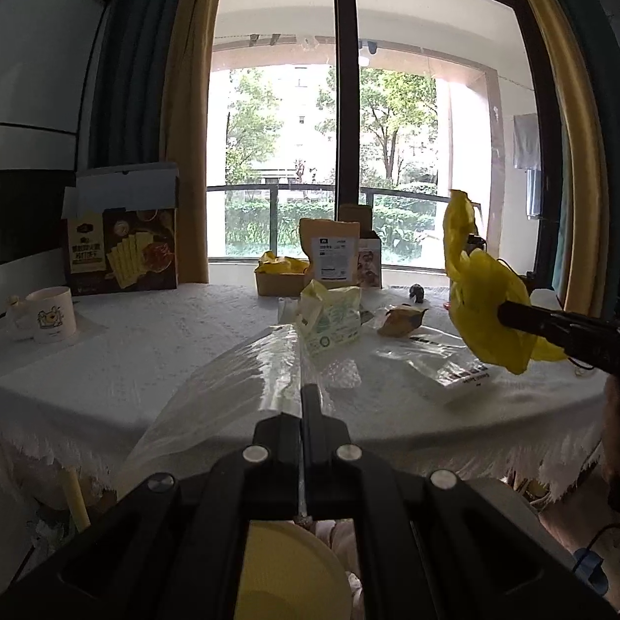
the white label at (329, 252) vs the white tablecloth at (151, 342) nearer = The white tablecloth
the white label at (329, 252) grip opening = 8.7 centimetres
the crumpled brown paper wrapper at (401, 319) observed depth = 47.2 centimetres
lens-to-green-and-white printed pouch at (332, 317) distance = 43.0 centimetres
